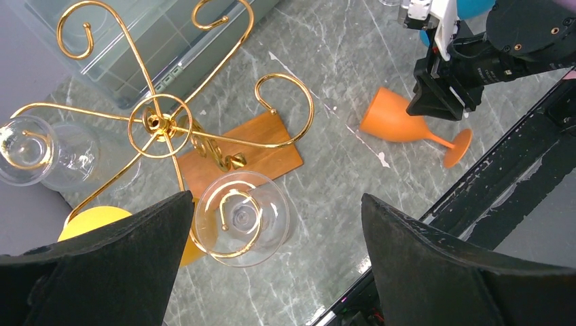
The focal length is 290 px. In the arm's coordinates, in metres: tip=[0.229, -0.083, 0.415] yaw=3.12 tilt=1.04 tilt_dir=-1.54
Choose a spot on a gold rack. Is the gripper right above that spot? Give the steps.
Gold rack: pixel (162, 127)
Spot straight below the gripper: (302, 206)
Gap right in the picture ≈ -0.107 m
Gap up in the picture ≈ 0.062 m
Picture right, in the arm's axes = (cos(yaw), sin(yaw)) = (cos(3.12), sin(3.12)) = (-1.000, 0.022)
Picture up, in the arm's axes = (-sin(yaw), cos(yaw)) = (-0.022, -1.000)
Move = gap right × picture right + gap up × picture up = -0.107 × (-1.000, 0.022) + 0.062 × (-0.022, -1.000) = (0.106, -0.064) m
New position = tip + move = (0.229, -0.083) + (0.106, -0.064) = (0.335, -0.147) m
Distance to move = √(0.106² + (-0.064)²) = 0.124 m
Lined up (within 0.02 m)? 0.124 ≥ 0.02, so no
